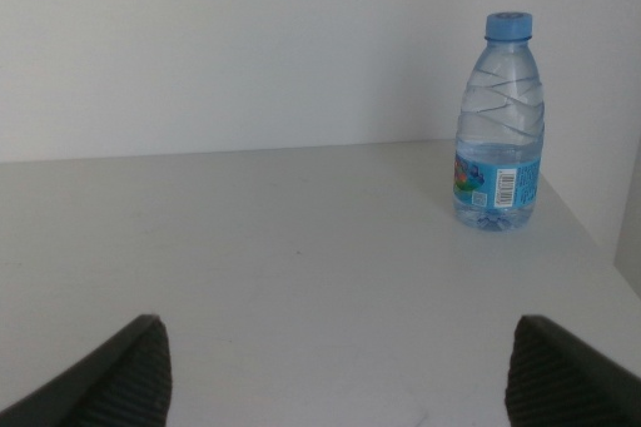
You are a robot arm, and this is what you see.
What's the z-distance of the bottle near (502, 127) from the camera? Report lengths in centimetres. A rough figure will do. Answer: About 42 centimetres
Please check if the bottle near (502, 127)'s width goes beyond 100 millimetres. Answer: No
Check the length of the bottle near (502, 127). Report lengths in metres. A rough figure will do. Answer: About 0.16 metres
